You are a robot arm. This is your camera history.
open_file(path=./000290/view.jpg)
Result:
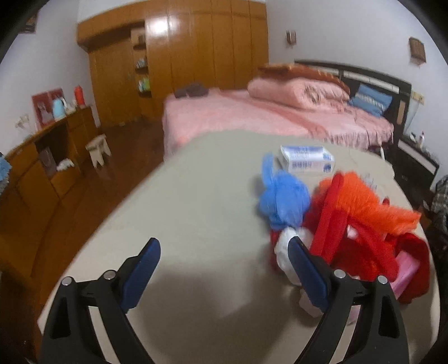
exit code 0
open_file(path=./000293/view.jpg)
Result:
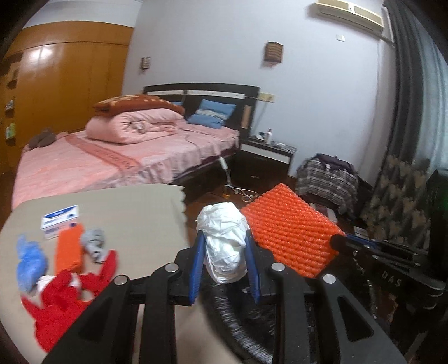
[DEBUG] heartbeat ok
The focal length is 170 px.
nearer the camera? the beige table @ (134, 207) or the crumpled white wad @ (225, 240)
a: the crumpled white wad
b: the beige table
a
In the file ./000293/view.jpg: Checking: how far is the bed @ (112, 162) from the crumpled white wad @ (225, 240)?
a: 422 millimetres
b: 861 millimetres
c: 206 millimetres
b
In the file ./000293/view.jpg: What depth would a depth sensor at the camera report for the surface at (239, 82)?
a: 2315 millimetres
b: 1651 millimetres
b
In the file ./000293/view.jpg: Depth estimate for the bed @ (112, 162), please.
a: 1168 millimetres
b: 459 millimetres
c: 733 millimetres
c
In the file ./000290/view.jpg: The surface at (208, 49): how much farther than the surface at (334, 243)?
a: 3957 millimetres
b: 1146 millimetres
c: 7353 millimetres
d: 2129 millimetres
d
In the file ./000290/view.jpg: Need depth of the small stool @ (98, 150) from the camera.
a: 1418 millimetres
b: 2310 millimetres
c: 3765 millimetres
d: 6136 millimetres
a
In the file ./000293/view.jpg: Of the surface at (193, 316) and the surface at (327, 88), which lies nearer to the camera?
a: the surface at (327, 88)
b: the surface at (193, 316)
b
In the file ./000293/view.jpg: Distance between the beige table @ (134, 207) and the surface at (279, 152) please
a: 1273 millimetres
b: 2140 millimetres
a
